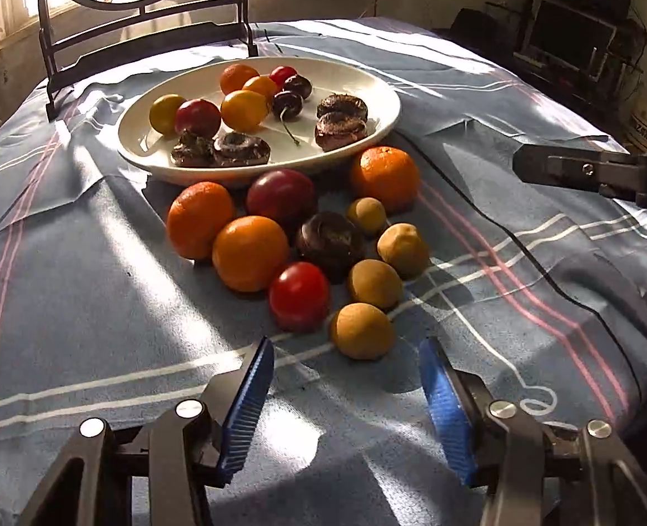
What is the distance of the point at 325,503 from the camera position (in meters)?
0.096

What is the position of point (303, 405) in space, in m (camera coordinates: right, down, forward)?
(-0.009, 0.060, 0.136)

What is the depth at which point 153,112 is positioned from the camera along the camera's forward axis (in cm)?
25.3

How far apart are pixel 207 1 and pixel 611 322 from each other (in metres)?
0.646

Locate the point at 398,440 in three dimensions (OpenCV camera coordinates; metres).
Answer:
(0.026, 0.064, 0.110)

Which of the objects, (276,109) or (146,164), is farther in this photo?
(276,109)

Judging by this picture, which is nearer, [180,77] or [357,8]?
[180,77]

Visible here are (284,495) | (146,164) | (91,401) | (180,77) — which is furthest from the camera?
(180,77)

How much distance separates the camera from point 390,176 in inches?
7.81

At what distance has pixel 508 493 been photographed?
0.047 meters

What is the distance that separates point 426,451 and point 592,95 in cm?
127.6

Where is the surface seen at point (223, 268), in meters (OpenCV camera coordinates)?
(-0.047, 0.003, 0.158)

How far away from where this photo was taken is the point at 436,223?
0.704ft

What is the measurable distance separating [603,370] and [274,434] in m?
0.166

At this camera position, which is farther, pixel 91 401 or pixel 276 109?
pixel 276 109

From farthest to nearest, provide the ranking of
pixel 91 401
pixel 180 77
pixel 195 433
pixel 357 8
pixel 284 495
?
pixel 357 8, pixel 180 77, pixel 91 401, pixel 284 495, pixel 195 433

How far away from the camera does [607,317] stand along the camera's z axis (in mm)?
146

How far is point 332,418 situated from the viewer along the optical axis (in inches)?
5.12

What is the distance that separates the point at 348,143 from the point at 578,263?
180 millimetres

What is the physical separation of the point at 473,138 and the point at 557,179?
0.195 metres

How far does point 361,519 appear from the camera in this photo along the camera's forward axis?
91mm

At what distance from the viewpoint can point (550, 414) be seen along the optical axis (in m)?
0.117

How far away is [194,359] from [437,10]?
5.347 ft
